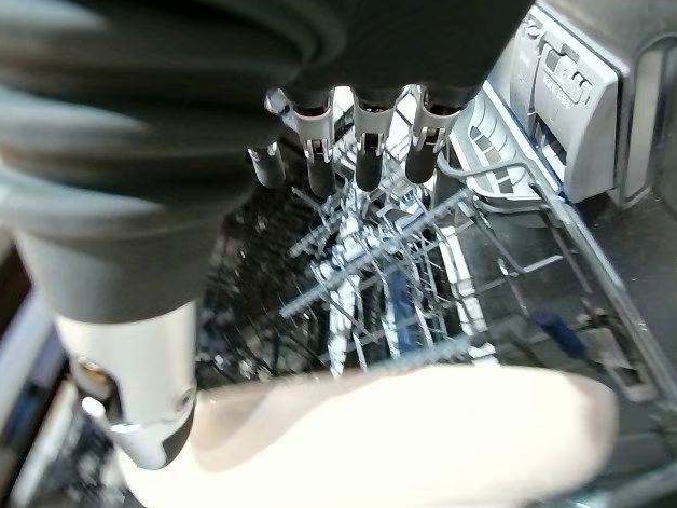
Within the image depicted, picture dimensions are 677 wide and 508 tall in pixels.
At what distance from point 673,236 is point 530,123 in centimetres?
12.8

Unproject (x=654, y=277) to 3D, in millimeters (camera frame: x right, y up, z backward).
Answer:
(204, -16, -230)

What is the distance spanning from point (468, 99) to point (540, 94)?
212 millimetres

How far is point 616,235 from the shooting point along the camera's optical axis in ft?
0.842

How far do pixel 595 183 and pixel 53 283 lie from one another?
0.307 m

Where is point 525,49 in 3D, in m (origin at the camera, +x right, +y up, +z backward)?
(0.136, 0.149, -0.265)

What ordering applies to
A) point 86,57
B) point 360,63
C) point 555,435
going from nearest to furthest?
point 86,57 → point 360,63 → point 555,435

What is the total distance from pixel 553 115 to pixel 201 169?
271mm

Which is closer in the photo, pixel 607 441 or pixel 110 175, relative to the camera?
pixel 110 175

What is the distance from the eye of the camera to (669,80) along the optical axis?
183mm

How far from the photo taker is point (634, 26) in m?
0.179

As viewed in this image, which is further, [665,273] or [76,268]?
[665,273]

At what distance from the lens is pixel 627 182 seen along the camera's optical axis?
0.803 feet

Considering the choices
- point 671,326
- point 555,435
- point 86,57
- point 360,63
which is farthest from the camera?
point 671,326

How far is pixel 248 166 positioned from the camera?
2.85 inches

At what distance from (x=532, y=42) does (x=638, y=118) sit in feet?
0.307

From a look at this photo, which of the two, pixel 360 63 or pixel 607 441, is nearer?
pixel 360 63

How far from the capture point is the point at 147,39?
3.9 cm

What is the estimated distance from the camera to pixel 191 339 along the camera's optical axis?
100 millimetres

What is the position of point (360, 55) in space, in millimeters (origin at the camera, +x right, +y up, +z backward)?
(4, 35, -63)

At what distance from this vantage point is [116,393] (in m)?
0.096

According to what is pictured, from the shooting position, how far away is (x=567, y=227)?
0.581 feet
